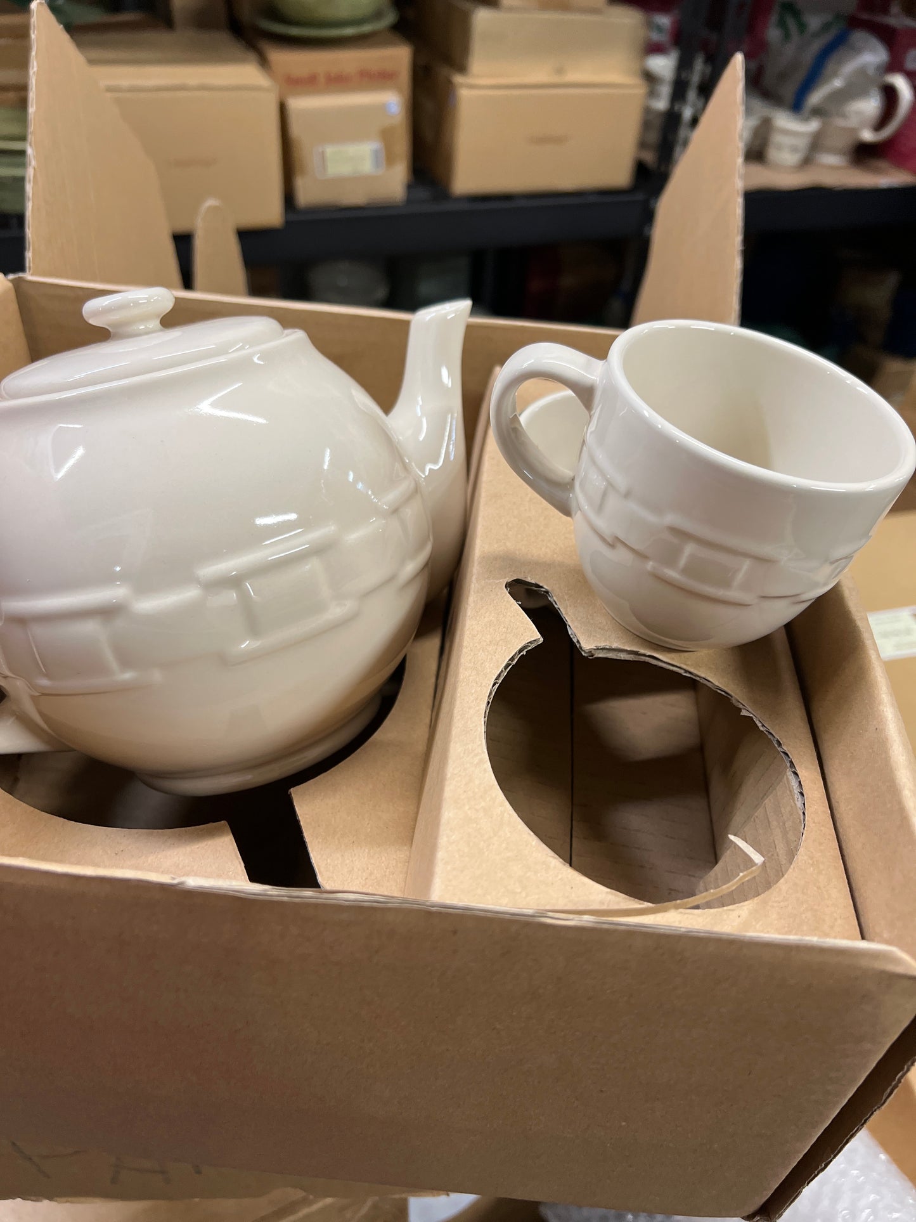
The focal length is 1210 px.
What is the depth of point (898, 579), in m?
0.525
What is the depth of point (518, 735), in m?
0.378
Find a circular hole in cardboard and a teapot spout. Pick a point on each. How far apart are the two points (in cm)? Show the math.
Circular hole in cardboard: at (638, 771), depth ≈ 38.6 cm
Teapot spout: at (437, 428), depth ≈ 36.9 cm
Offset across the image ≈ 12.4 cm
Depth offset = 38.6 - 36.9 = 1.7 cm
Straight-line distance = √(offset across the image² + depth offset²) = √(12.4² + 1.7²) = 12.5 cm
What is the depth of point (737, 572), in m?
0.297
